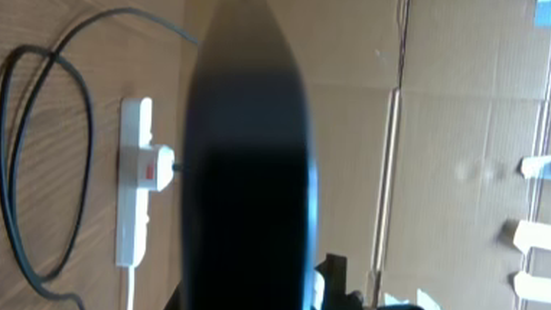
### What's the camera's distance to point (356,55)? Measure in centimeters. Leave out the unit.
94.4

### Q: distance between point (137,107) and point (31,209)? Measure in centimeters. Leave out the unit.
23.7

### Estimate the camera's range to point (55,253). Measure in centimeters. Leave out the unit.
38.1

